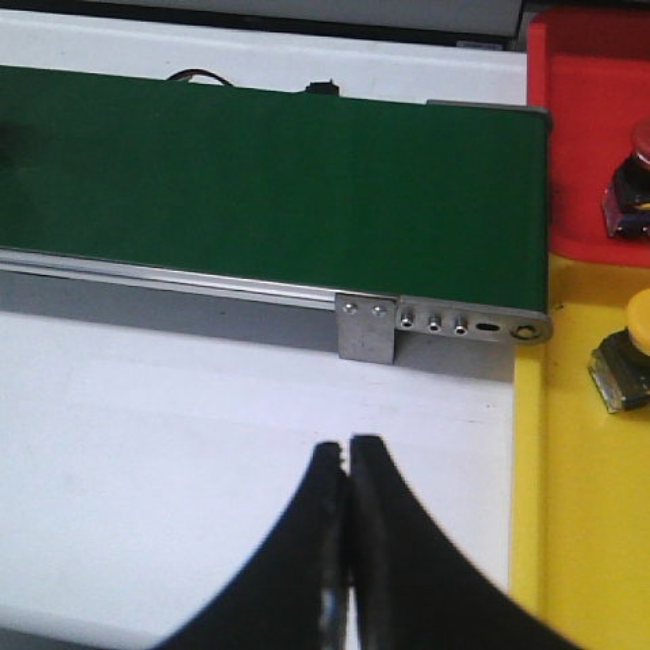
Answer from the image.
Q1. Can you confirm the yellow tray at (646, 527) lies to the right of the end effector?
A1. Yes.

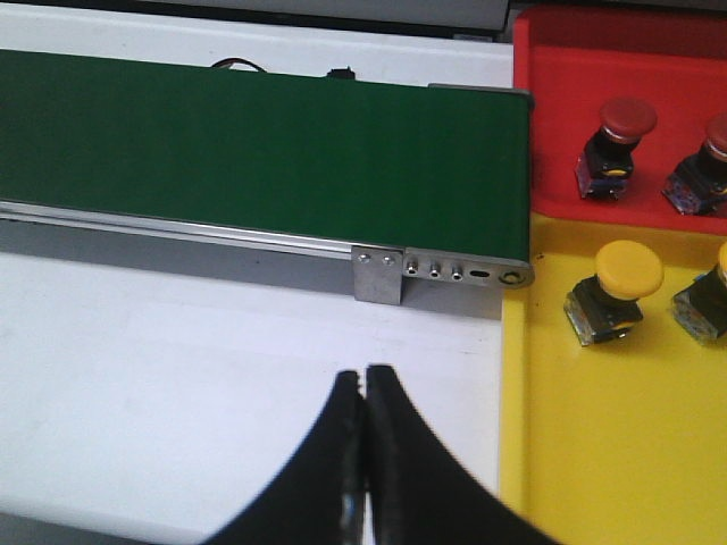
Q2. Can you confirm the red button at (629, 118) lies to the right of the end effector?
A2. Yes.

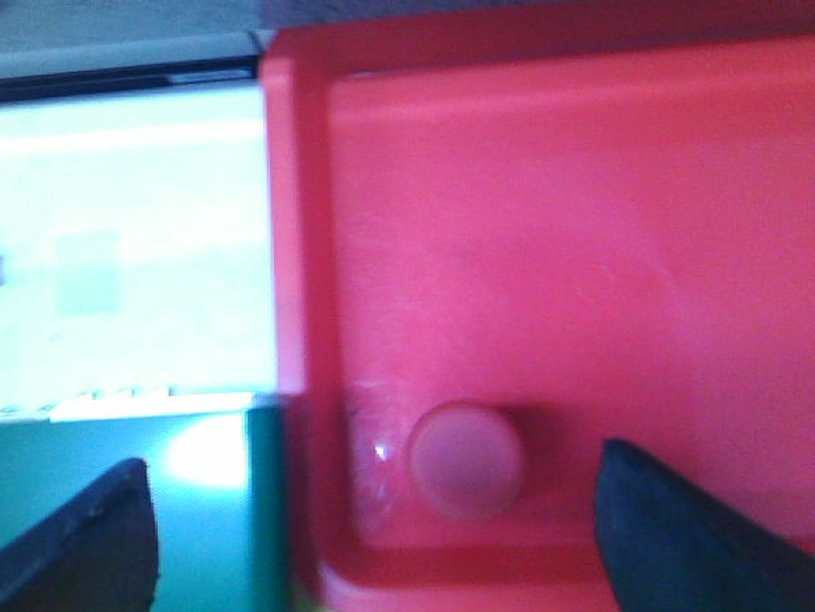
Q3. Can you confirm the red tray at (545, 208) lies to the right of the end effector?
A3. Yes.

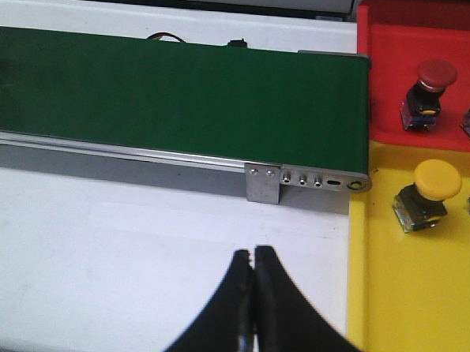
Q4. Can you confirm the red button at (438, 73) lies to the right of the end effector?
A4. Yes.

